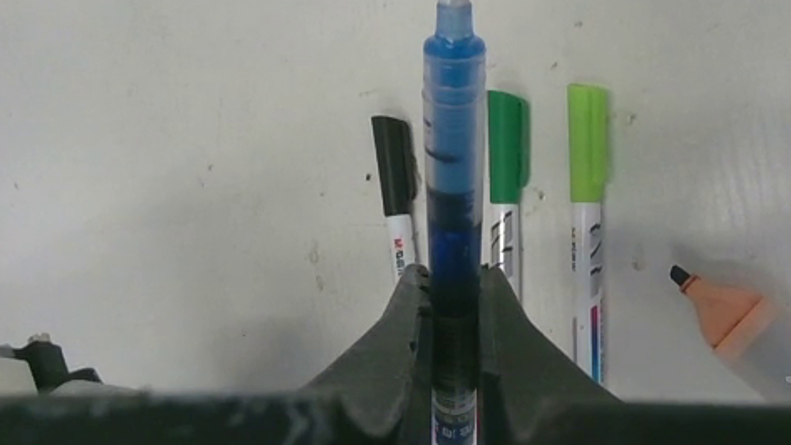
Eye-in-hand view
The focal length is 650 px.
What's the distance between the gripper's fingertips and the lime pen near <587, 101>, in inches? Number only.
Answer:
4
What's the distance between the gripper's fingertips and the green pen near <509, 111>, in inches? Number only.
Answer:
4
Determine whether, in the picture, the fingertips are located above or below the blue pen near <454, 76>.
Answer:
below
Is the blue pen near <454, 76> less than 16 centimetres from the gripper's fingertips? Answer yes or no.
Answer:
yes
